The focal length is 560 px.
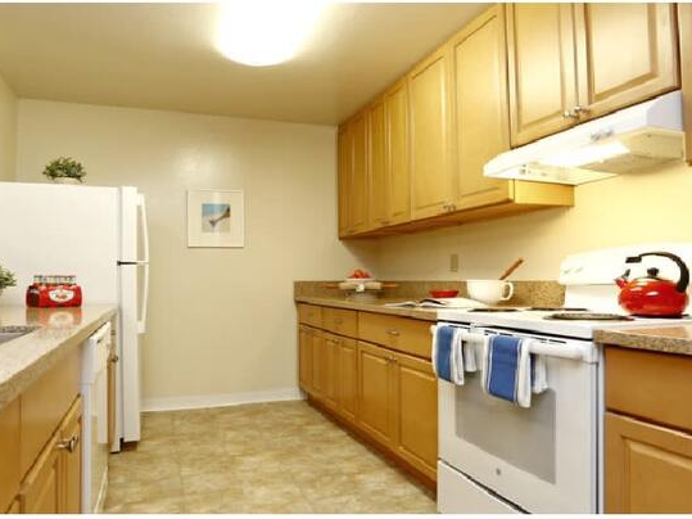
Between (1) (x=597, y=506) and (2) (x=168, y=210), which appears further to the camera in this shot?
(2) (x=168, y=210)

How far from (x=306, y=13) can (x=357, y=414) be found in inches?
84.5

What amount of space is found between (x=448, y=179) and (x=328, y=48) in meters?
0.98

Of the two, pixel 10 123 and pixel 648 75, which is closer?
pixel 648 75

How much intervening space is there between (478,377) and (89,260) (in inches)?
90.7

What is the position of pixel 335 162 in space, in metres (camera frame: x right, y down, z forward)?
(-0.08, -0.81, 4.65)

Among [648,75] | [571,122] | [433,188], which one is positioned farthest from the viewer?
[433,188]

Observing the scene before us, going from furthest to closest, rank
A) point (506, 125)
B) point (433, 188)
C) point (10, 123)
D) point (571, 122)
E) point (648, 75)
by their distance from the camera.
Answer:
point (10, 123) > point (433, 188) > point (506, 125) > point (571, 122) > point (648, 75)

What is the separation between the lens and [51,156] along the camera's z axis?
3951 millimetres

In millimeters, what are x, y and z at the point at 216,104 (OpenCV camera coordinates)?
(-935, -1119, 4063)

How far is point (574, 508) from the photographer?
5.07 ft

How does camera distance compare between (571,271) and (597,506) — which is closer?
(597,506)

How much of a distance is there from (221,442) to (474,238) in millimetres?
1929

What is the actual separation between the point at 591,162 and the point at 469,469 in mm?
1270

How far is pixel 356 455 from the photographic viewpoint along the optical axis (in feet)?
10.1

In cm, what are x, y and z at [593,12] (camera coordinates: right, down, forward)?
(87, -87, 194)

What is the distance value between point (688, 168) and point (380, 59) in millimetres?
1778

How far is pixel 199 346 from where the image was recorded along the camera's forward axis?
427 cm

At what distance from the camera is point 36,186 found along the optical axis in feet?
10.1

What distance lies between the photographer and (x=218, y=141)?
436 cm

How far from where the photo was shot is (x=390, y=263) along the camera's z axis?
4484 millimetres

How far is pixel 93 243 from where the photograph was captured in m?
3.20

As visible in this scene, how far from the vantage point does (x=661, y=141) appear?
6.08ft
